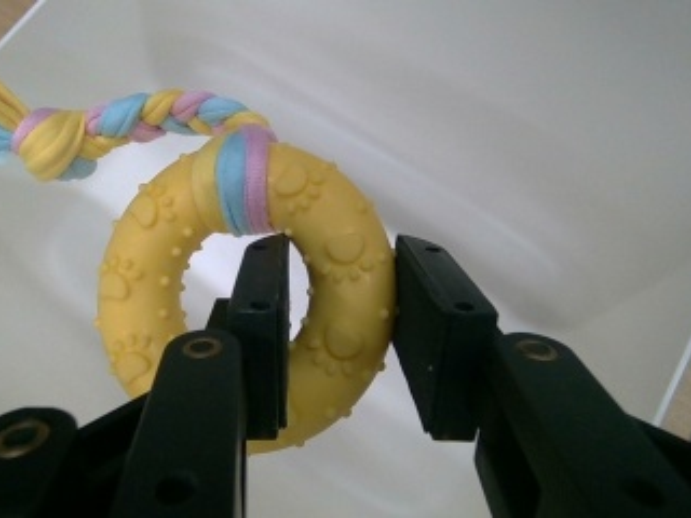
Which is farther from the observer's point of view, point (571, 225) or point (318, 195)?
point (571, 225)

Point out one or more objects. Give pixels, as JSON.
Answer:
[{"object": "yellow ring toy", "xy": [322, 268]}]

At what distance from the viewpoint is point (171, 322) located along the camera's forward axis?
9.5cm

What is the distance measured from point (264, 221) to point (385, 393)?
15.1 centimetres

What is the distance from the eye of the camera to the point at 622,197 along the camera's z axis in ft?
0.604

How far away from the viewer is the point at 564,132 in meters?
0.180

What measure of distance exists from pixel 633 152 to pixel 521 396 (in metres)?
0.139

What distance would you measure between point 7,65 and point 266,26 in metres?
0.112

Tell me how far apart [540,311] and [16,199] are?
10.78 inches

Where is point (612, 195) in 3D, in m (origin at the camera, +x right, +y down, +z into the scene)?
(0.100, -0.024, 0.187)

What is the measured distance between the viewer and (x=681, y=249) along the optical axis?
0.183 metres

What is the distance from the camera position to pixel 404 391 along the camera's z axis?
22.4 centimetres

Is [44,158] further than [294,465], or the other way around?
[294,465]

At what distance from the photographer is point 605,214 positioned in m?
0.196

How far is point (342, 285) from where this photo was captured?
9.3 centimetres

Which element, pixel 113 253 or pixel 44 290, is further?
pixel 44 290

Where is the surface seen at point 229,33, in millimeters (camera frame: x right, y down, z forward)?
(-57, -112, 228)

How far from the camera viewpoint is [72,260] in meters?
0.230
